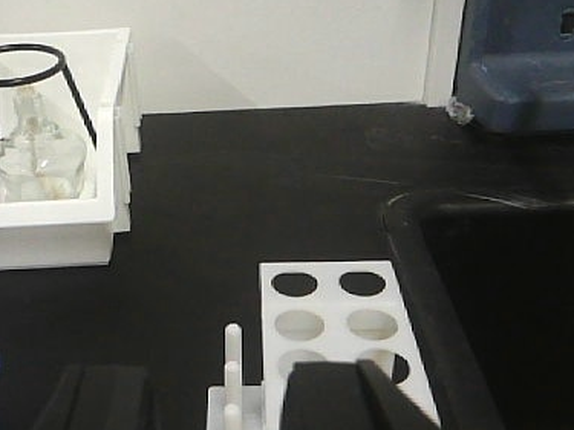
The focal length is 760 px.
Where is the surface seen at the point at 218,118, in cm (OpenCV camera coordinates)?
(-6.9, -9.8, 77.1)

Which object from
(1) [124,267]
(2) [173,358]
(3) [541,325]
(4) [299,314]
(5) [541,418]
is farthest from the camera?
(5) [541,418]

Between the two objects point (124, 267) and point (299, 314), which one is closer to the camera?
point (299, 314)

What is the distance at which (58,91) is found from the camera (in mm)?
598

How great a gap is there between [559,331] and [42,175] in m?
0.457

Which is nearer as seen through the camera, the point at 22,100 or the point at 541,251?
the point at 22,100

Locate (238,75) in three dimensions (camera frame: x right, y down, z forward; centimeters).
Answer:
(-4.9, -14.1, 76.9)

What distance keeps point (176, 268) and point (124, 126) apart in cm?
16.2

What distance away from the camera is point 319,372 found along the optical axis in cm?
11.0

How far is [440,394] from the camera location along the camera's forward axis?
457 millimetres

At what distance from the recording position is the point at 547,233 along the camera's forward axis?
2.086 feet

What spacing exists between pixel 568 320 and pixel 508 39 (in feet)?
0.869

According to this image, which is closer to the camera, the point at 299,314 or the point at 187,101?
the point at 299,314

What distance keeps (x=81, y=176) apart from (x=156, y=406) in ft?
0.802

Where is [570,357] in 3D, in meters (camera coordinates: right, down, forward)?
(0.248, 0.126, 0.704)

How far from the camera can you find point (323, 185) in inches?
25.77

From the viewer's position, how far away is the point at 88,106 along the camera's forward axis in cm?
67.1

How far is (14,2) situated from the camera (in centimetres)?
71.1

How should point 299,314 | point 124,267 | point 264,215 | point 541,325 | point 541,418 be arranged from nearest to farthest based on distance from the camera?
point 299,314 → point 124,267 → point 264,215 → point 541,325 → point 541,418

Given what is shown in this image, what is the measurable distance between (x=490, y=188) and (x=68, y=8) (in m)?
0.421

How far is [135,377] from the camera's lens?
107 millimetres

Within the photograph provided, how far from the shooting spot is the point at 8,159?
56.5cm

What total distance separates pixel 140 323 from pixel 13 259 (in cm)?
11.7
